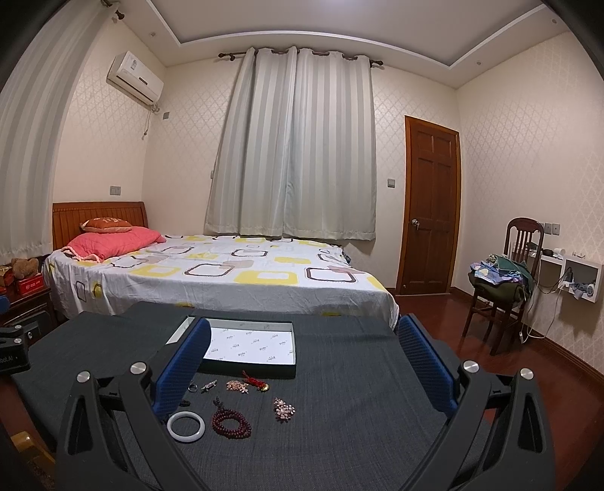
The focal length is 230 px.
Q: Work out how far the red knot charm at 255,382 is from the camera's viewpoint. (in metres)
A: around 0.418 metres
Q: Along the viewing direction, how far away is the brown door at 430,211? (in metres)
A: around 2.308 metres
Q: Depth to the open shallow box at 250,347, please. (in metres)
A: around 0.559 metres
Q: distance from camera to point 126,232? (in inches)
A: around 55.3 inches
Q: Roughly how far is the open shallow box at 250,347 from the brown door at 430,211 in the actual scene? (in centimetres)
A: around 245.7 centimetres
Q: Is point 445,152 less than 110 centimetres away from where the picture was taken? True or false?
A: false
